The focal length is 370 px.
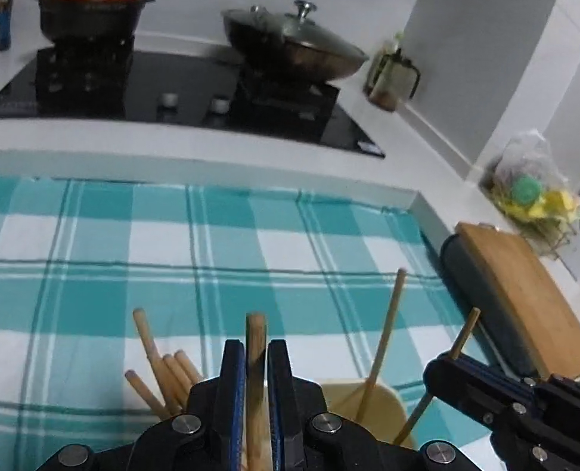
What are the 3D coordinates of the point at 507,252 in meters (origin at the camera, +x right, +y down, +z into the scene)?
(0.384, 0.024, 0.567)

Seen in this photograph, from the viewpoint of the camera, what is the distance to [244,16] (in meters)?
0.63

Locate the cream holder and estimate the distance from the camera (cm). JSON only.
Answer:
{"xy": [381, 399], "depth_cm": 23.5}

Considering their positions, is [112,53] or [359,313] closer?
[359,313]

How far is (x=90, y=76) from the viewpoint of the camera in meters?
0.56

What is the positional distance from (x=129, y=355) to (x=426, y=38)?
1071mm

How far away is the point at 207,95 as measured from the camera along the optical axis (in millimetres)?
665

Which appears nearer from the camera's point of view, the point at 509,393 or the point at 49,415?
the point at 509,393

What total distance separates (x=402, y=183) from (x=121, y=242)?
1.594 feet

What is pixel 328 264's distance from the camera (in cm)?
50.2

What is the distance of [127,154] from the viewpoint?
456 mm

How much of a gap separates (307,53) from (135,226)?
1.395 feet

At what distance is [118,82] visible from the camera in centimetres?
59.7

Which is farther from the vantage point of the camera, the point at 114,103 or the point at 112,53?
the point at 112,53

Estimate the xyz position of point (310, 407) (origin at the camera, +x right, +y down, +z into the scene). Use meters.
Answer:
(0.006, 0.043, 0.086)

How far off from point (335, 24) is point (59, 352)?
104.8cm

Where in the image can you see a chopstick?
[256,340]

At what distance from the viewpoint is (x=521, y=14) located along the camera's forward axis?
605mm

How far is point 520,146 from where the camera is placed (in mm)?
732
